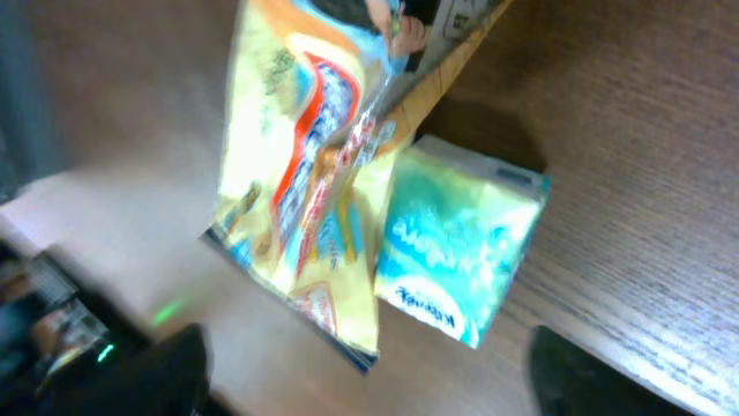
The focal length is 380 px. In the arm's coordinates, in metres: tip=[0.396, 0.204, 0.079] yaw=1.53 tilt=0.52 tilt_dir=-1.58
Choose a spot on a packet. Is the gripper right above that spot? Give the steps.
Packet: at (468, 200)
Where the gripper would land: (444, 242)
Error right in the picture ≈ 0.007 m
Error up in the picture ≈ 0.019 m
Picture right, in the arm's axes = (cos(yaw), sin(yaw)) = (cos(1.53), sin(1.53)) = (0.041, 0.999)
Picture up, in the arm's axes = (-sin(yaw), cos(yaw)) = (-0.999, 0.041)
Move = error right · picture right + error up · picture up = 0.007 · (0.041, 0.999) + 0.019 · (-0.999, 0.041) = (-0.019, 0.008) m
New position = tip + move = (0.396, 0.204) + (-0.019, 0.008) = (0.377, 0.212) m
Distance to move = √((-0.019)² + 0.008²) = 0.021 m
Lined up (within 0.02 m)? 0.021 ≥ 0.02, so no
